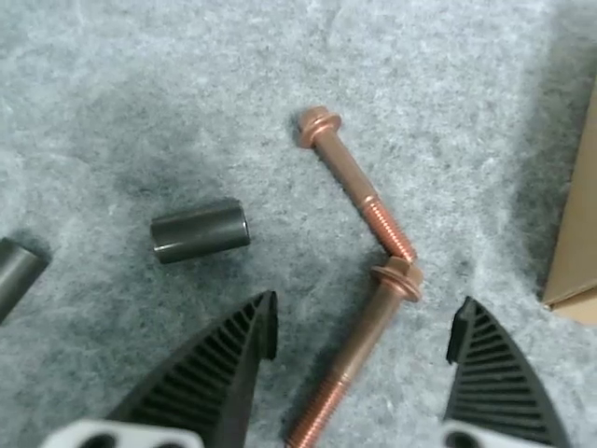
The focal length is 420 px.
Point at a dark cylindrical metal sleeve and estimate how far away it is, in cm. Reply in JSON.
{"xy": [216, 228], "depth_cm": 15.0}
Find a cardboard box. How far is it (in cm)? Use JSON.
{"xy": [571, 289], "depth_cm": 13.9}
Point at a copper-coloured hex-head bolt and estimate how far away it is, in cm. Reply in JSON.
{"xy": [318, 125], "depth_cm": 16.9}
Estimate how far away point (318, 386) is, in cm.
14.3
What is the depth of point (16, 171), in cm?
17.1
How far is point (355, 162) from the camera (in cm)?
16.8
